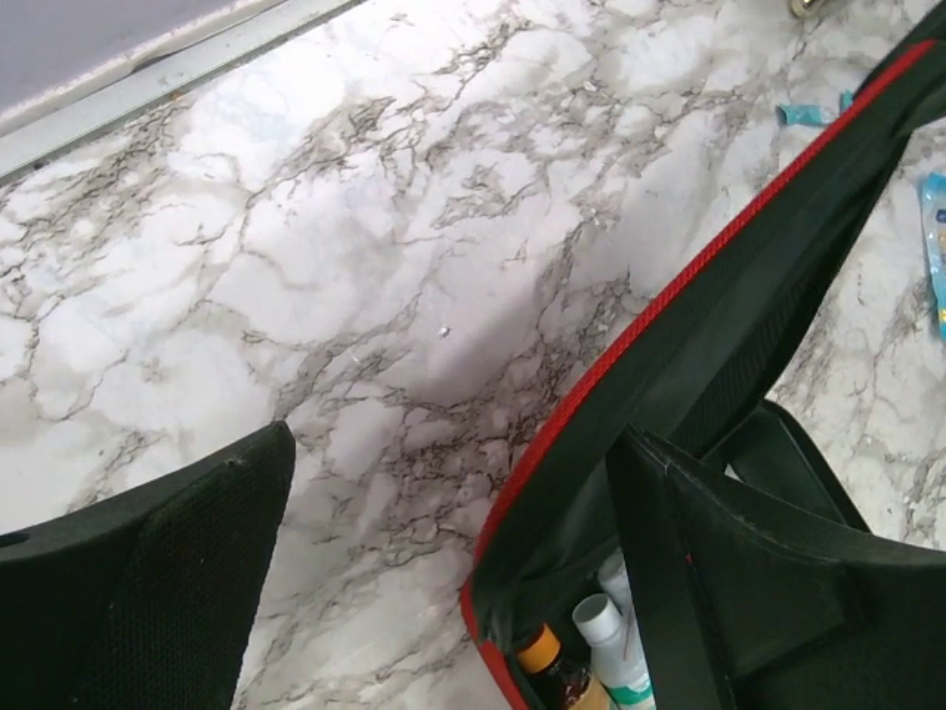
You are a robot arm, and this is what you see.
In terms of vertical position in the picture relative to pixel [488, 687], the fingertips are further up.
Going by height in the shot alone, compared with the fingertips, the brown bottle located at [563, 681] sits lower.
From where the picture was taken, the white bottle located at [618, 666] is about 0.366 meters away.
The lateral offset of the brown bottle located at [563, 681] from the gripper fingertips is 0.061 meters right.
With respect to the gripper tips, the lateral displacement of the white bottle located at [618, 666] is 0.097 meters right.
